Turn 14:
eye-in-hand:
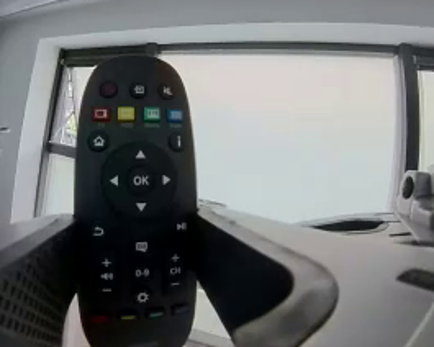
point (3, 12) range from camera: 1.153 m
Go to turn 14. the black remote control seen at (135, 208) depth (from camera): 0.094 m
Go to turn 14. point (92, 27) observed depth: 1.327 m
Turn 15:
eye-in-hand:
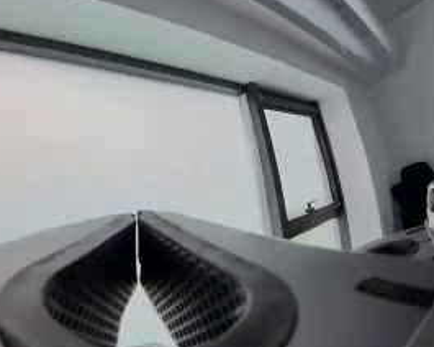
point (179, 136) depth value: 1.170 m
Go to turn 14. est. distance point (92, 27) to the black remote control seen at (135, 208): 1.770 m
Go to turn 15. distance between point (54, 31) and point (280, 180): 1.393 m
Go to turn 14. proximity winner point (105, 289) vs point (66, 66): Point (105, 289)
